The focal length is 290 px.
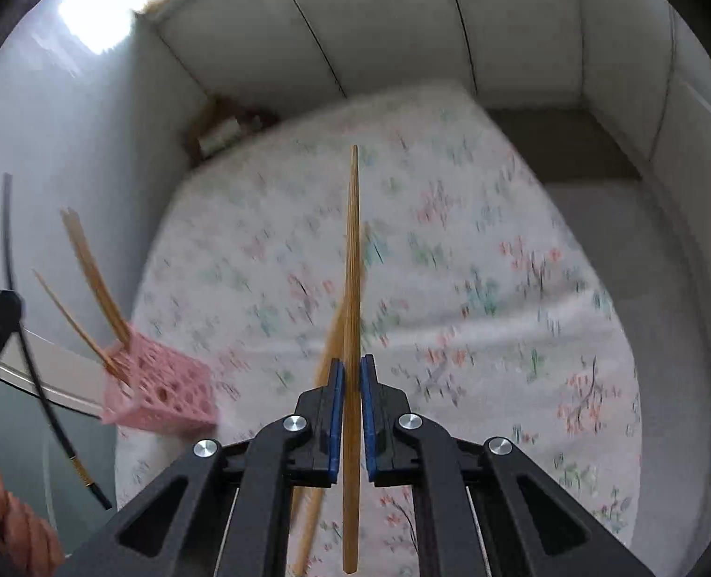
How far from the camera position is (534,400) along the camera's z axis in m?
0.156

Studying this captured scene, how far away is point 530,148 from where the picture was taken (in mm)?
626

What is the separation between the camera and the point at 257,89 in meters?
0.696

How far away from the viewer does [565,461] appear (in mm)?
126

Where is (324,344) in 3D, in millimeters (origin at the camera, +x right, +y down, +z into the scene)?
(-26, 47, 236)

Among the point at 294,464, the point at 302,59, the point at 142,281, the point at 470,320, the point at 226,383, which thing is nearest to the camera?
the point at 294,464

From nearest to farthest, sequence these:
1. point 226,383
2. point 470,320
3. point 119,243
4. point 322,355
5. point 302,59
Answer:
1. point 470,320
2. point 322,355
3. point 226,383
4. point 119,243
5. point 302,59

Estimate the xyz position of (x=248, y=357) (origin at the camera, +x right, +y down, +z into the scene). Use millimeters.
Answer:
(-102, 65, 258)

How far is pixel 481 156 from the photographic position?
265 millimetres

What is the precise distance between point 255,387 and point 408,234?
0.196 meters

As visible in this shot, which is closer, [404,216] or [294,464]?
[294,464]

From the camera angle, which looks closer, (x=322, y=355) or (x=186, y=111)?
(x=322, y=355)

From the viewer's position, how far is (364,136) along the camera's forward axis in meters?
0.343

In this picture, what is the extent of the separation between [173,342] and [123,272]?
31.3 cm

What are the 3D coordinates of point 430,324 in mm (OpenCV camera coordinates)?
(57, 27, 213)

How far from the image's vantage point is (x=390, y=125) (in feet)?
1.102

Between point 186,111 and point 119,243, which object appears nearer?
point 119,243

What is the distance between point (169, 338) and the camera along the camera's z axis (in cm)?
31.4

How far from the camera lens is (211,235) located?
1.214 ft

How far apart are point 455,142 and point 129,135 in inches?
27.30

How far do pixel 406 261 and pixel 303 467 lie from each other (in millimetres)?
205

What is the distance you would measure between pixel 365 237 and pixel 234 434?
223mm
